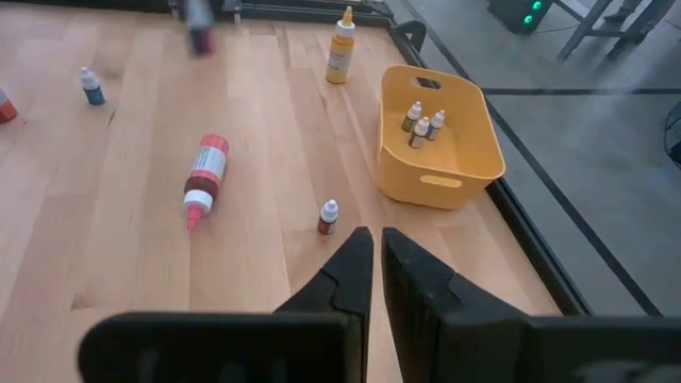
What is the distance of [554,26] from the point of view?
3352 mm

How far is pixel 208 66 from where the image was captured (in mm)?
550

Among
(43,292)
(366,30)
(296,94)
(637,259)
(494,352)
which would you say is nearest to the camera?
(494,352)

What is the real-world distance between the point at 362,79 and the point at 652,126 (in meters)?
2.848

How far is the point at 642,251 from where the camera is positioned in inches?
62.98

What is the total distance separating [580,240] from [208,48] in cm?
180.9

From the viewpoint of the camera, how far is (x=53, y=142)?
0.402 m

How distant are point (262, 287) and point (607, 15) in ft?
13.807

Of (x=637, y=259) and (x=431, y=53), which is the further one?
(x=431, y=53)

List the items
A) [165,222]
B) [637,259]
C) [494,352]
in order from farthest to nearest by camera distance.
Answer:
[637,259] → [165,222] → [494,352]

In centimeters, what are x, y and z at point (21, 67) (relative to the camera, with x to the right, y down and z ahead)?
(-43.2, -17.1, 47.3)

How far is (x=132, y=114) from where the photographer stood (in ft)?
1.491

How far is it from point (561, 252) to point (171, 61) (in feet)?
5.402

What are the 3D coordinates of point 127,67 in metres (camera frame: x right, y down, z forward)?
(-0.312, -0.185, 0.513)

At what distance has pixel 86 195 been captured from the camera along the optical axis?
1.199ft

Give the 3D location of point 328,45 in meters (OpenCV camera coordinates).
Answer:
(-0.014, -0.281, 0.663)

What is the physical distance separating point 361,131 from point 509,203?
0.225 m

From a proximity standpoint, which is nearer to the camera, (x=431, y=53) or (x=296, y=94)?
(x=296, y=94)

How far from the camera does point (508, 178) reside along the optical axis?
5.825ft

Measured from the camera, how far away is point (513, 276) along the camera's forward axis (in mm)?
397

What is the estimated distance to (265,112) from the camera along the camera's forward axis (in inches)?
19.87

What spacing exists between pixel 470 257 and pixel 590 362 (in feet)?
1.298
